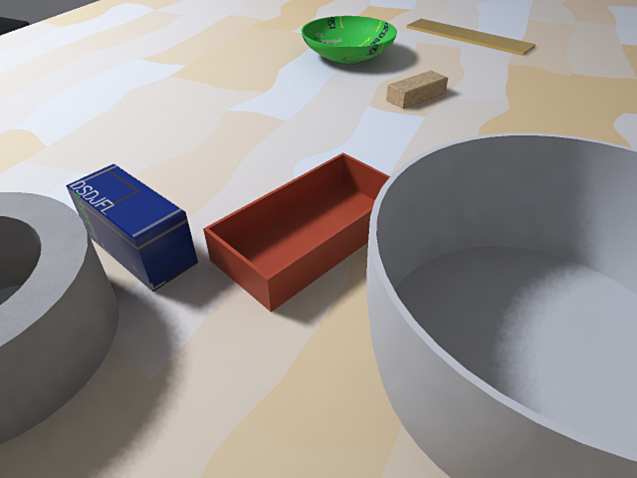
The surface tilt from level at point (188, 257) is 90 deg.
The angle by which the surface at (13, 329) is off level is 0 deg.
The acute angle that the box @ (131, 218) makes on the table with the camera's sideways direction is 42 deg.
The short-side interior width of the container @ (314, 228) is 2 inches.
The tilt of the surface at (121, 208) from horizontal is 0 deg.
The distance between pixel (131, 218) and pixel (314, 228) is 4 inches.
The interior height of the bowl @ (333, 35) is 1 inch.
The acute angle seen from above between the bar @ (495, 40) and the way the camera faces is 50 deg.
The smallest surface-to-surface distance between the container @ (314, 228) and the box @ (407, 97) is 5 inches.
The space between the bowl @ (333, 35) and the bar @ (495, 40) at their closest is 3 inches.
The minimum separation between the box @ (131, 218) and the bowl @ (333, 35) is 10 inches.
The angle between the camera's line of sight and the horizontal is 42 deg.
